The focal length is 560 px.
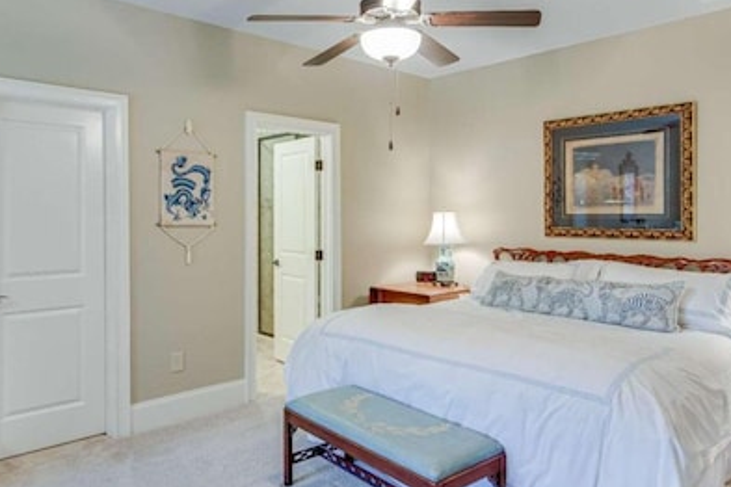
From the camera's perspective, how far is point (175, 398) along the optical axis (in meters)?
3.76

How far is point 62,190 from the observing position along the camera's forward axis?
333 centimetres

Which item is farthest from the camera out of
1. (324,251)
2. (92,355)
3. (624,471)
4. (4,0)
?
(324,251)

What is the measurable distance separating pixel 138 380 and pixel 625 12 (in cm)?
390

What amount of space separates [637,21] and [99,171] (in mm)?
3648

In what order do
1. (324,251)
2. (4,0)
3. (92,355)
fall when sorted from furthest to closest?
(324,251) → (92,355) → (4,0)

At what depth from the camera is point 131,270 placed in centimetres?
351

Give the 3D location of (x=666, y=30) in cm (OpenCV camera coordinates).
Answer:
(204, -145, 378)

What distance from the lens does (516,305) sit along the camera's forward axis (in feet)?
12.2

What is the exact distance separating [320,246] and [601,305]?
2.26 metres

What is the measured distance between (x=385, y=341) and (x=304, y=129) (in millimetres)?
2085

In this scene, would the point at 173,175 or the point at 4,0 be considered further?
the point at 173,175

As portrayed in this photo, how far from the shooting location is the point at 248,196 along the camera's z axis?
13.3 ft

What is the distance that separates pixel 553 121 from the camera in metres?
4.41

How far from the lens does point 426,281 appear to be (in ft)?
16.6

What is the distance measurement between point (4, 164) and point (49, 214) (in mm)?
362

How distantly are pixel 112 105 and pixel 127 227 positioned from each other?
757 mm

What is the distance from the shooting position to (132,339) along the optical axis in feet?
11.7

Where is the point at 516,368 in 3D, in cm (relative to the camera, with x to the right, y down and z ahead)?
(63, 53, 242)

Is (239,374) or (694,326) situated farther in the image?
(239,374)

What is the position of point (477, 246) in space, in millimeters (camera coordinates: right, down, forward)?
(985, 16, 5023)

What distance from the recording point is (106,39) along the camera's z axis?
334cm
